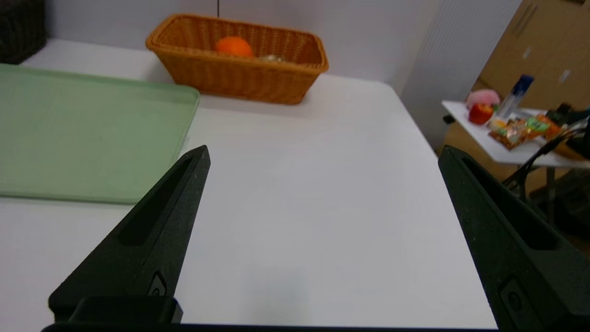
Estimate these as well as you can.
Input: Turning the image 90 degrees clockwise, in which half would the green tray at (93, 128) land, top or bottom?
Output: top
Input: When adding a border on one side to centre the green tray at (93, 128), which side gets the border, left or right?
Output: left
